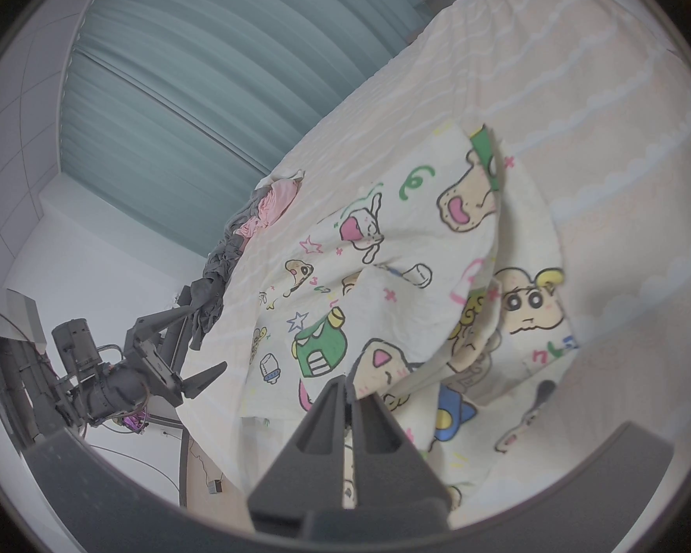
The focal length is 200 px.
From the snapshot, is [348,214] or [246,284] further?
[246,284]

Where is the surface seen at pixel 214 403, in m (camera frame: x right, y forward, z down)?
(-0.276, 0.340, 0.272)

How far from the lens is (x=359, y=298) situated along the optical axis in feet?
0.335

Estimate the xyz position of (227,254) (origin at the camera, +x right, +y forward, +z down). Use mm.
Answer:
(-438, 679, -80)

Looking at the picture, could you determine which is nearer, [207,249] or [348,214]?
[348,214]

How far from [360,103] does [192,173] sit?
5.403 ft

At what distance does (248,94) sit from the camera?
960 millimetres

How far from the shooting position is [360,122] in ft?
1.435

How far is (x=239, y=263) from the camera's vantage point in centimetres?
67.8

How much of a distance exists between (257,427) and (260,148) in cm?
167.4

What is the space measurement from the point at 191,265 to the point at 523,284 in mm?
2877

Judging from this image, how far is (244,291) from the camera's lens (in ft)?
1.545

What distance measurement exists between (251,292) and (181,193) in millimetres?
1945

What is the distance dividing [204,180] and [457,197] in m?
2.062

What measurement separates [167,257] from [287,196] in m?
2.425

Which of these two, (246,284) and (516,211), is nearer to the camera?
(516,211)

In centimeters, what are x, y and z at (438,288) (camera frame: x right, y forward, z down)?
(4.1, 8.4, 0.5)

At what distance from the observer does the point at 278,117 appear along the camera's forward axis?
1.117 metres

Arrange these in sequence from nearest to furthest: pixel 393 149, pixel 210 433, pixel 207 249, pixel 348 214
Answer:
pixel 348 214 < pixel 393 149 < pixel 210 433 < pixel 207 249

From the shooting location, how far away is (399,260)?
11.1 cm

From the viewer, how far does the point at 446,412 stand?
3.34 inches

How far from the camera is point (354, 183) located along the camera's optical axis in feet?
1.003

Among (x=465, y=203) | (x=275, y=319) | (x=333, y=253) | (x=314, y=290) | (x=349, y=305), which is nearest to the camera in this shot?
(x=465, y=203)
